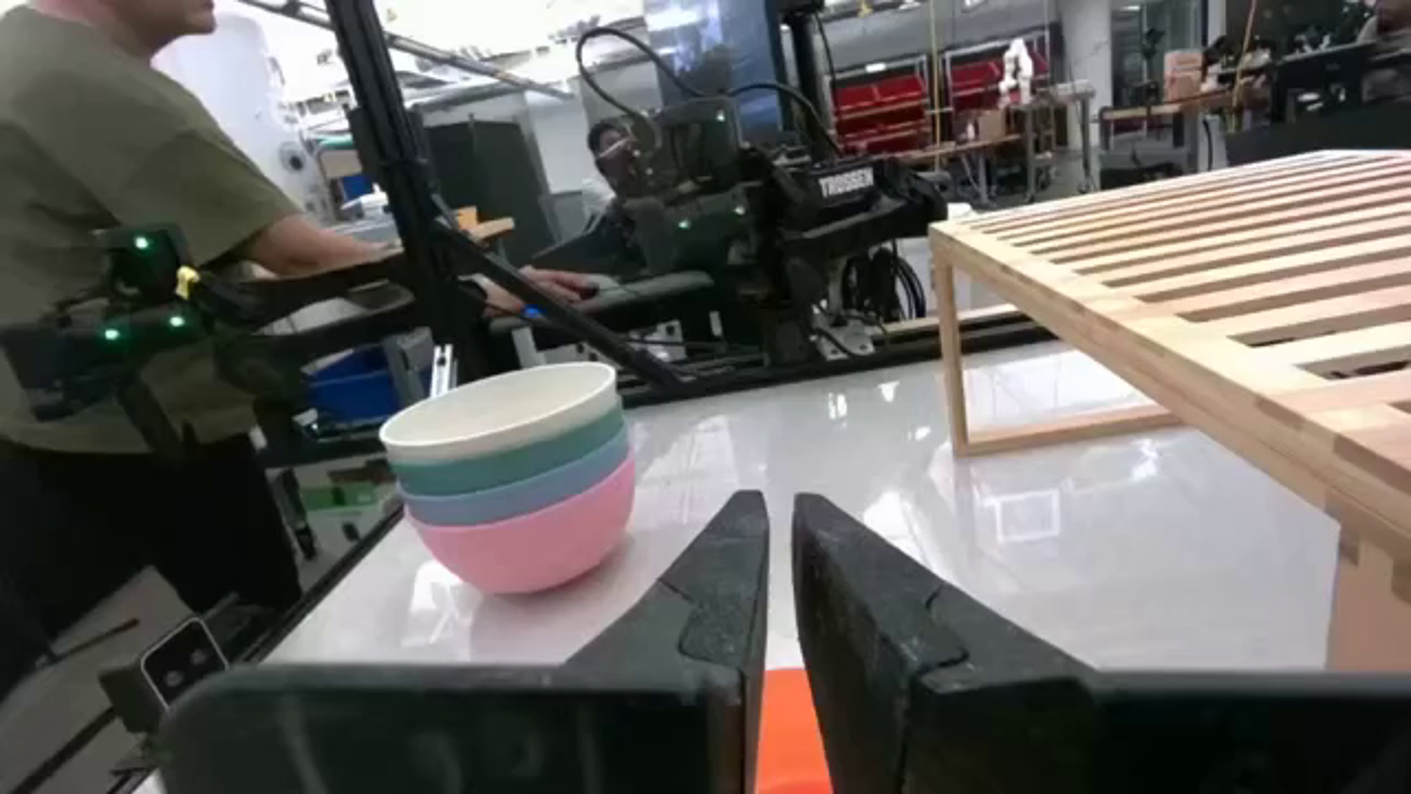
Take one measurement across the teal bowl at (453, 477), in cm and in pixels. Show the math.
True size ≈ 12.7 cm
Edges: (400, 483), (617, 434)
Size in pixels = √((617 - 400)² + (483 - 434)²) = 222 px
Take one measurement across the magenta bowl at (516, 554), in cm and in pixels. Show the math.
True size ≈ 11.5 cm
Edges: (441, 563), (628, 512)
Size in pixels = √((628 - 441)² + (563 - 512)²) = 194 px
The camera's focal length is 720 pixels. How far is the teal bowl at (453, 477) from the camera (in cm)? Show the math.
Depth = focal length · true size / size in pixels = 720 · 12.7 / 222 = 41.2 cm
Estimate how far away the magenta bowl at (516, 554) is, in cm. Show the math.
Depth = focal length · true size / size in pixels = 720 · 11.5 / 194 = 42.7 cm
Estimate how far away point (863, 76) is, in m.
4.503
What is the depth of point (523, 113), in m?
4.212
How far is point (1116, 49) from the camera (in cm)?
436.8
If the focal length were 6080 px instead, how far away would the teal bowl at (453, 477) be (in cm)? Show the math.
Depth = focal length · true size / size in pixels = 6080 · 12.7 / 222 = 347.8 cm
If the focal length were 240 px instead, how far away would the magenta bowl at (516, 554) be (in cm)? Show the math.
Depth = focal length · true size / size in pixels = 240 · 11.5 / 194 = 14.2 cm
